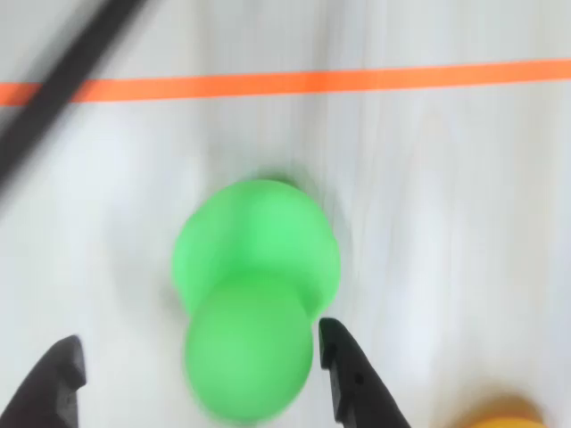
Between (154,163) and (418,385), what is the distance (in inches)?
5.95

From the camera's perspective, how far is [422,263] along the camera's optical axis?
136mm

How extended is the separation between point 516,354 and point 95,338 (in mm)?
186

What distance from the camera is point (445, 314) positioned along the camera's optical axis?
0.137 m

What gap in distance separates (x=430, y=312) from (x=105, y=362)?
14.2 centimetres

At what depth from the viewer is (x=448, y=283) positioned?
136mm

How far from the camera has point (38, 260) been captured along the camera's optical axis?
131 millimetres

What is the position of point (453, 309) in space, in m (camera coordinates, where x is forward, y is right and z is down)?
(0.137, 0.085, 0.033)

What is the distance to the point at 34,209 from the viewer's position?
0.130 metres

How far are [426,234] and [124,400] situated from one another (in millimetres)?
150

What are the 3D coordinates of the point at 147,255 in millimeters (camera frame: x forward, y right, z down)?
(133, -48, 9)

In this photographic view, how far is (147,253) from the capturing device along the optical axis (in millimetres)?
133

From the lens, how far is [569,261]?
0.449 feet

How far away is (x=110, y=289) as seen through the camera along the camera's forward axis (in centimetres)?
13.3

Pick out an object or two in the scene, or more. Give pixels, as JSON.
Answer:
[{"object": "green duck", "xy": [254, 285]}]
